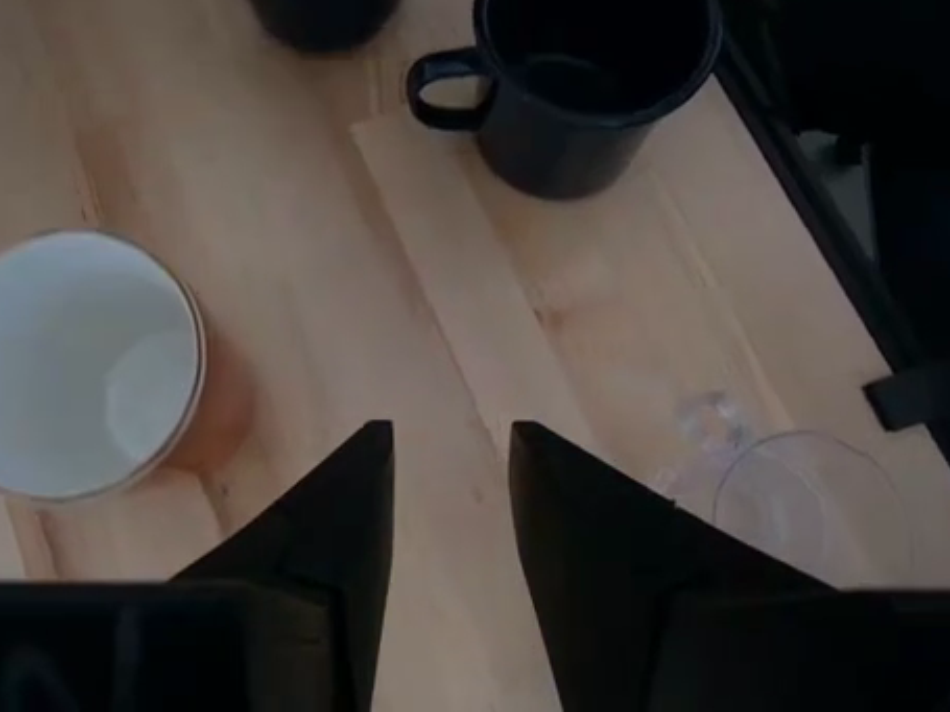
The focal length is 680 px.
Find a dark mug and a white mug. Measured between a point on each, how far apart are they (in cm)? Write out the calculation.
Dark mug: at (598, 30), depth ≈ 34.3 cm
White mug: at (65, 353), depth ≈ 22.8 cm
Gap in the image plane ≈ 26.9 cm
Depth gap = 34.3 − 22.8 = 11.5 cm
Total distance = √(gap in the image plane² + depth gap²) = √(26.9² + 11.5²) = 29.3 cm
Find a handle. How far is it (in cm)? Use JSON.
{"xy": [454, 63], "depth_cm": 30.0}
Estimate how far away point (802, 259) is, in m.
0.347
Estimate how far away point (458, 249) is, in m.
0.350
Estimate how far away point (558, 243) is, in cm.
35.0
